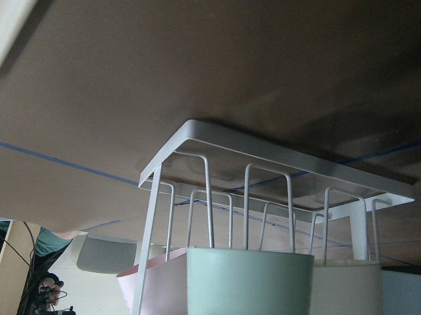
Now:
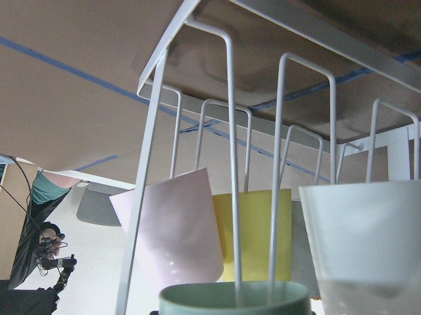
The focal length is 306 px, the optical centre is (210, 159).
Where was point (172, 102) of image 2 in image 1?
[167, 191]
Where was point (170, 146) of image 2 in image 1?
[167, 213]
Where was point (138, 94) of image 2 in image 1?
[140, 186]
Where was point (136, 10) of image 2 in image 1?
[138, 140]
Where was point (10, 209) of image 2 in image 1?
[13, 265]
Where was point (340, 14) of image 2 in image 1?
[285, 143]
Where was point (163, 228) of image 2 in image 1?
[161, 303]
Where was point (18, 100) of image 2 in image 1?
[38, 185]
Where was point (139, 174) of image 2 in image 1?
[141, 265]
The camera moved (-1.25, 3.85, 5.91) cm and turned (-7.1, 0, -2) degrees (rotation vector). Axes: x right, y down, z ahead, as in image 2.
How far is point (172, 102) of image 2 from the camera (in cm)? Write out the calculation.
In image 1: (167, 191)
Lens distortion: small
Corrected for the turn = (167, 191) rotated by (7.1, 0, 2) degrees = (167, 151)
Disparity in y = 151 - 102 = 49 px
Pixels from centre = 151 - 159 = -8 px
Depth = (focal length × move down - pixels from centre × move ahead) / disparity = (306 × 3.85 - (-8) × 5.91) / 49 = (1178.1 - (-47.28)) / 49 = 1225.38 / 49 = 25.0 cm
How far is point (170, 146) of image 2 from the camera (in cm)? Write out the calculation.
In image 1: (167, 213)
Lens distortion: small
Corrected for the turn = (167, 213) rotated by (7.1, 0, 2) degrees = (166, 173)
Disparity in y = 173 - 146 = 27 px
Pixels from centre = 173 - 159 = 14 px
Depth = (focal length × move down - pixels from centre × move ahead) / disparity = (306 × 3.85 - 14 × 5.91) / 27 = (1178.1 - 82.74) / 27 = 1095.36 / 27 = 40.6 cm
